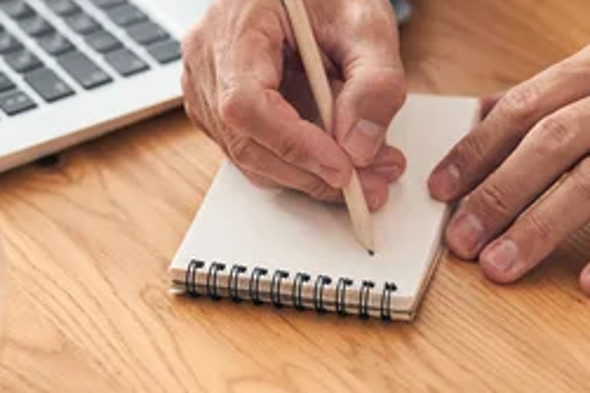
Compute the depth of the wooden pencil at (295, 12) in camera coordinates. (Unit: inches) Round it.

41 inches

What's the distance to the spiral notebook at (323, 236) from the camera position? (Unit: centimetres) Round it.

106 centimetres

